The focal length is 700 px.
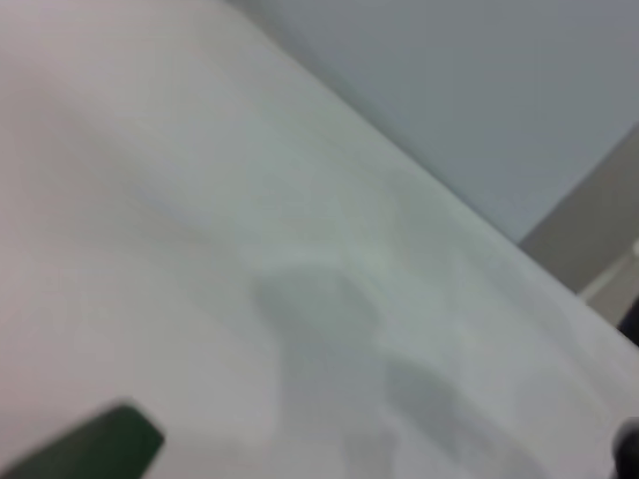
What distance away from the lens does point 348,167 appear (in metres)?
0.574

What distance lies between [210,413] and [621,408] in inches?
15.05

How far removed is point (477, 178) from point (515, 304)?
0.538ft

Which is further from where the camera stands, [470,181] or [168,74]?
[470,181]

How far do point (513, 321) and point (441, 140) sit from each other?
221 mm

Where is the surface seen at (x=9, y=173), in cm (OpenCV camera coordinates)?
(-14.7, -3.1, 34.1)

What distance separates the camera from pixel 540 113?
0.659m

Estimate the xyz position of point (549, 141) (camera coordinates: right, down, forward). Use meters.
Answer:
(0.216, -0.092, 0.663)

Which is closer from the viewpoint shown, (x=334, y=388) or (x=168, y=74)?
(x=334, y=388)

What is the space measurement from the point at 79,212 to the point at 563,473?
0.326 metres

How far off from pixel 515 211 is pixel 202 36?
1.112 ft

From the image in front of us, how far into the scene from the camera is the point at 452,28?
0.664m

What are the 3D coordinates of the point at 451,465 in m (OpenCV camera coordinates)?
(0.071, 0.123, 0.379)

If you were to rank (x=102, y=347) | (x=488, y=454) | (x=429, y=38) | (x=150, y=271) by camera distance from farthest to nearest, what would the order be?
(x=429, y=38) > (x=488, y=454) > (x=150, y=271) > (x=102, y=347)

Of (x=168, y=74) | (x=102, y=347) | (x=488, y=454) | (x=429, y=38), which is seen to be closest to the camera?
(x=102, y=347)

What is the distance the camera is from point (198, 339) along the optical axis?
0.335 meters

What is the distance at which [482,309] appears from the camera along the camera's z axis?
53.5 centimetres

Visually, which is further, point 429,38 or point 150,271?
point 429,38

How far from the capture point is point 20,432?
0.251m

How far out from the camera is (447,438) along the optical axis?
395 millimetres

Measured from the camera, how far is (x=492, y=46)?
0.656 metres

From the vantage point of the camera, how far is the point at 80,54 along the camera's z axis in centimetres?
45.3

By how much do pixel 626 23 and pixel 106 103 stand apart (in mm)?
443
